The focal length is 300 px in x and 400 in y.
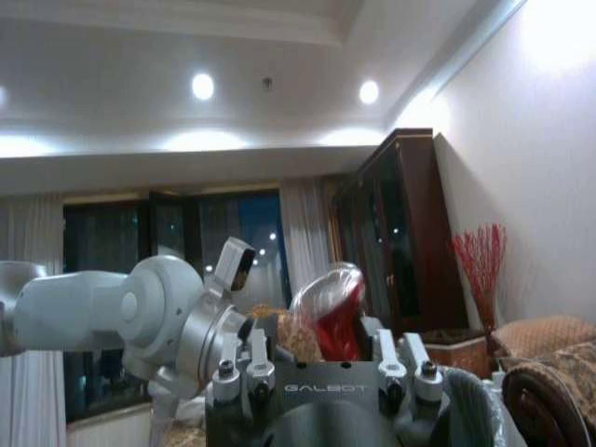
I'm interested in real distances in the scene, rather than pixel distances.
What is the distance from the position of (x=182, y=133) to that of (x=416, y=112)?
237.2 centimetres

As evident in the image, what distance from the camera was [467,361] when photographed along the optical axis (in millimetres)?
1833

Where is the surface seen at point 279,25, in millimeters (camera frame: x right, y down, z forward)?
(-155, -1162, 2295)

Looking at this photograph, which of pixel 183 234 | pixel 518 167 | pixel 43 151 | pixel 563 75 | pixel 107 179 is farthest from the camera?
pixel 183 234

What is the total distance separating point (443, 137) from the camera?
2820 mm

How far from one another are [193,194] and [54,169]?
1461 mm

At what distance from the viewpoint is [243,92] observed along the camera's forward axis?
2.758 meters

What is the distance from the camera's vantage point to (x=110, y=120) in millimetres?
2743

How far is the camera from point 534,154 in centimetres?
205.9

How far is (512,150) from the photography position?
2198 mm

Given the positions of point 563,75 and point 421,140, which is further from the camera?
point 421,140

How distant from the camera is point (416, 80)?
3027mm

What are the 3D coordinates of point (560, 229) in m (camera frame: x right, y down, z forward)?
(1.669, 0.000, 1.929)

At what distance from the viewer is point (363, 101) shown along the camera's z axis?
10.602ft

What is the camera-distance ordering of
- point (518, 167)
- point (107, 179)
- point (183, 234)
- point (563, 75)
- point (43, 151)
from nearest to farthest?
point (563, 75) → point (518, 167) → point (43, 151) → point (107, 179) → point (183, 234)

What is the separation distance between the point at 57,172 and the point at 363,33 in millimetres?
2982

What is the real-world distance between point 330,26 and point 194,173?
1943 mm

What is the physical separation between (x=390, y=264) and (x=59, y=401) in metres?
3.319

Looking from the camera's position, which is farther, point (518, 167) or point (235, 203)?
point (235, 203)

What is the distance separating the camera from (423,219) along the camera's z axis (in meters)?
2.717

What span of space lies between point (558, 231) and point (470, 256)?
55.0 centimetres

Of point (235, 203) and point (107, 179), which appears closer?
point (107, 179)

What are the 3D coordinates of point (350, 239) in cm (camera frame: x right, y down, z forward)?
(62.1, 9.5, 374.7)
